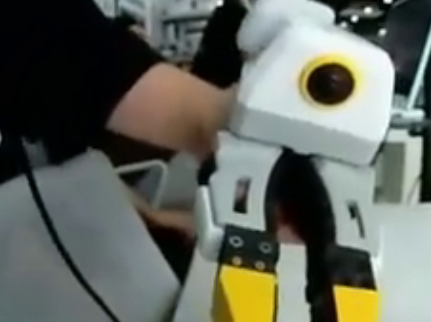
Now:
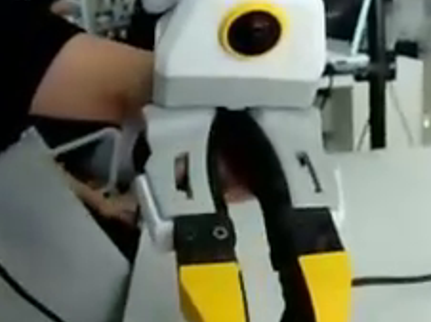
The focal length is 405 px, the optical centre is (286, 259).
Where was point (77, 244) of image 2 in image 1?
[131, 255]
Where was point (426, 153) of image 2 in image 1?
out of view
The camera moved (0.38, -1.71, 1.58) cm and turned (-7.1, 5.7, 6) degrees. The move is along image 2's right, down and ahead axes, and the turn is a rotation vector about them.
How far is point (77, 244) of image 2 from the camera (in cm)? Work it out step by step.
Match in image 1: (131, 255)
Lens distortion: too large to triangulate
Depth ≈ 32.7 cm
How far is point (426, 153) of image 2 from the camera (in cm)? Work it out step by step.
Match in image 1: out of view, so can't triangulate
Depth ≈ 60.6 cm
